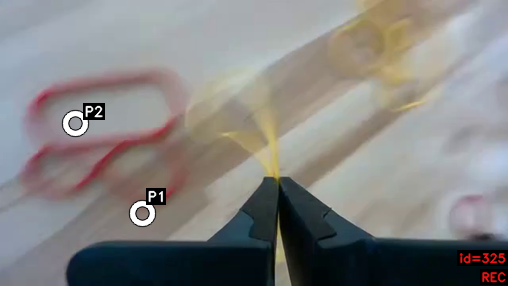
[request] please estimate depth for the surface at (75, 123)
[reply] approx. 12.2cm
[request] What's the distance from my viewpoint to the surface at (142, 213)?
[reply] approx. 13.9cm
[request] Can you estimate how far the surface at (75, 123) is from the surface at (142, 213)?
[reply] approx. 5.6cm
